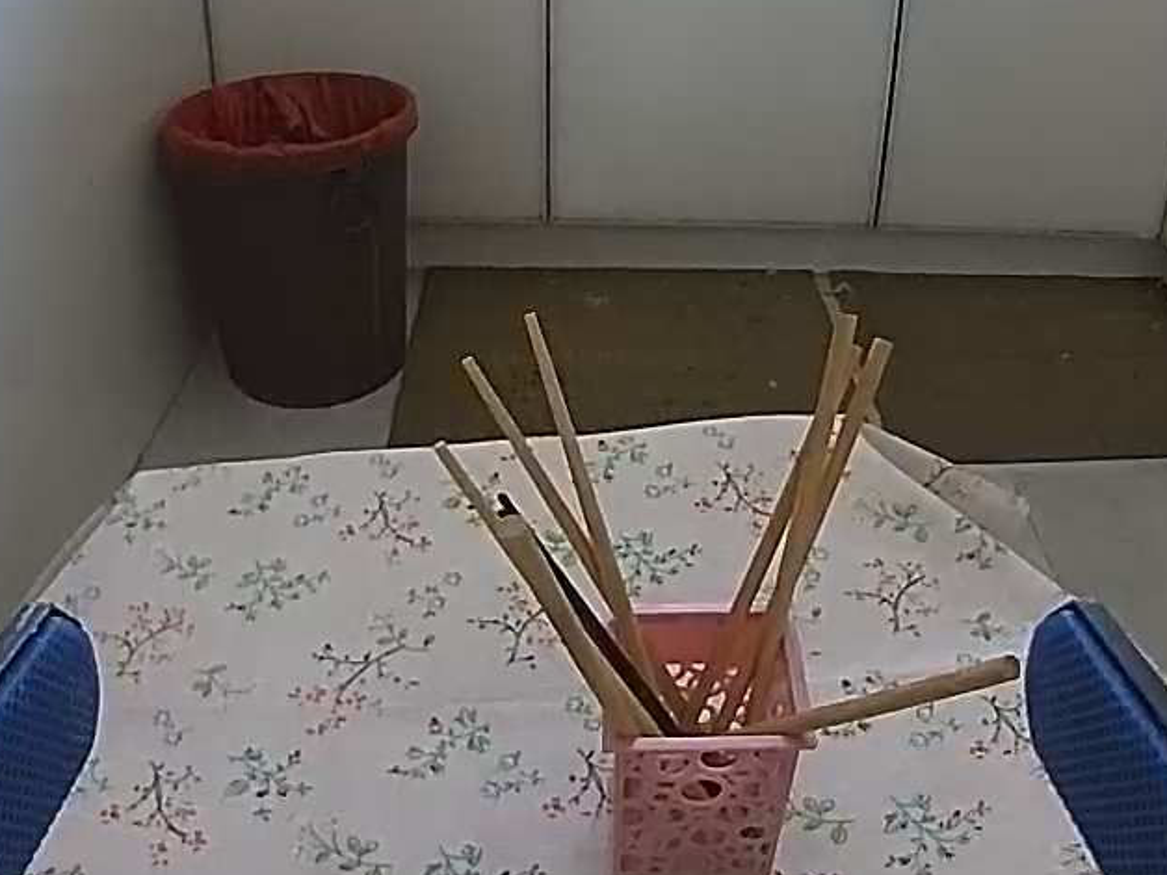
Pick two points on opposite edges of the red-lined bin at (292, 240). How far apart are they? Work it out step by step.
True size ≈ 37.4 cm
Edges: (272, 405), (289, 71)
Apparent size = sqrt((289 - 272)^2 + (405 - 71)^2) = 334 px
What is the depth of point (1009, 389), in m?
1.243
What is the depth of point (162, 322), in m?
1.188
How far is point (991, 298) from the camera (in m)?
1.405
